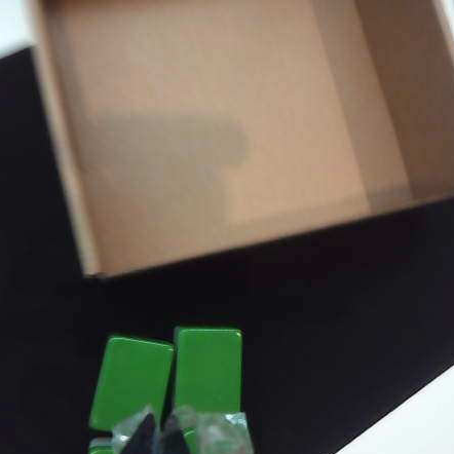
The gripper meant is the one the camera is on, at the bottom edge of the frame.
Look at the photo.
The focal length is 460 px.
State the lateral offset of the green tiles at <206, 371> with respect to the gripper tips. I need it in inches. Count left as positive.
-0.4
